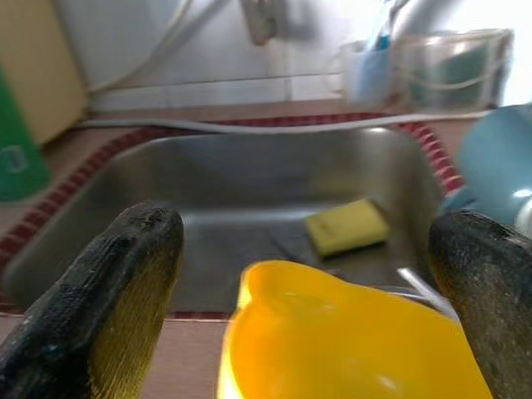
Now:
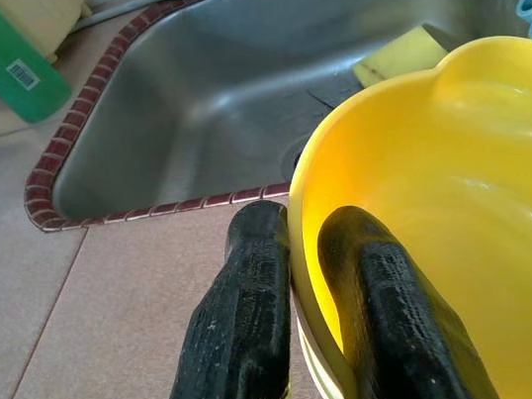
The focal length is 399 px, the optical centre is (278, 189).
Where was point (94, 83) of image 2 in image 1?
[75, 179]
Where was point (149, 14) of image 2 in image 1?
[141, 133]
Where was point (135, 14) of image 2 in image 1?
[129, 130]
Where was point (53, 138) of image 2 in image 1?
[21, 221]
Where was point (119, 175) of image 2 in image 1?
hidden
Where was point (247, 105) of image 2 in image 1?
[205, 229]
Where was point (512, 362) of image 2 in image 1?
out of view
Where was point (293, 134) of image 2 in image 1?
[243, 265]
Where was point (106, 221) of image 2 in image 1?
hidden
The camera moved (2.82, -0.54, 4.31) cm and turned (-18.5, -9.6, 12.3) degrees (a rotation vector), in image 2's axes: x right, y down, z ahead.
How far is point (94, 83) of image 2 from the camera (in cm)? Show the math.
Match in image 1: (75, 179)
Lens distortion: small
Corrected for the turn = (75, 179) rotated by (18.5, 9.6, -12.3) degrees = (135, 87)
Parallax in x = 135 - 94 = 41 px
Pixels from centre = 135 - 278 = -143 px
Depth = (focal length · move right - pixels from centre · move ahead) / parallax = (399 · 2.82 - (-143) · 4.31) / 41 = (1125.18 - (-616.33)) / 41 = 1741.51 / 41 = 42.5 cm
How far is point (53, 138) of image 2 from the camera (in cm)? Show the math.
Match in image 1: (21, 221)
Lens distortion: small
Corrected for the turn = (21, 221) rotated by (18.5, 9.6, -12.3) degrees = (104, 138)
Parallax in x = 104 - 53 = 51 px
Pixels from centre = 104 - 278 = -174 px
Depth = (focal length · move right - pixels from centre · move ahead) / parallax = (399 · 2.82 - (-174) · 4.31) / 51 = (1125.18 - (-749.94)) / 51 = 1875.12 / 51 = 36.8 cm
